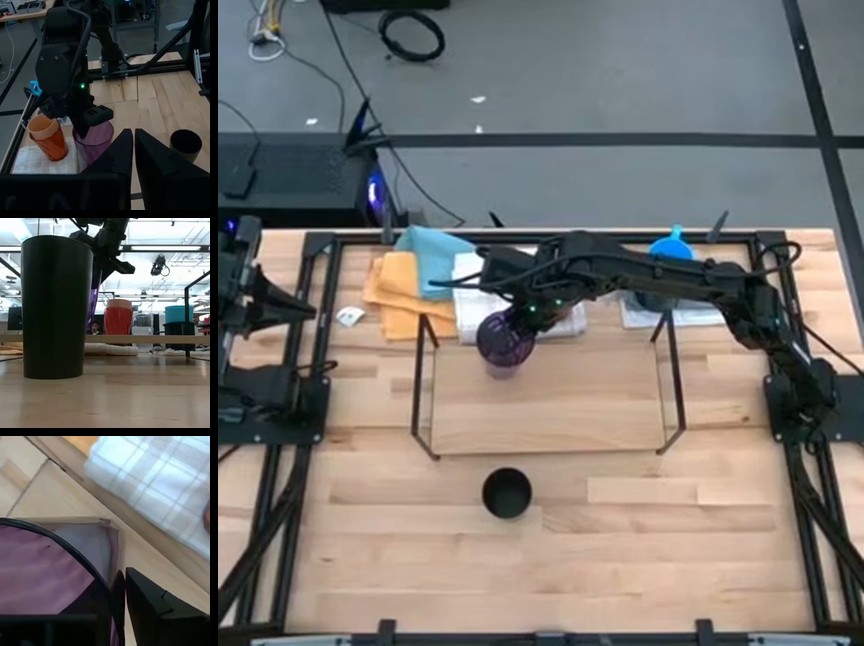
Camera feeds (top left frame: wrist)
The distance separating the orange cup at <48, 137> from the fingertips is 17.7 inches.
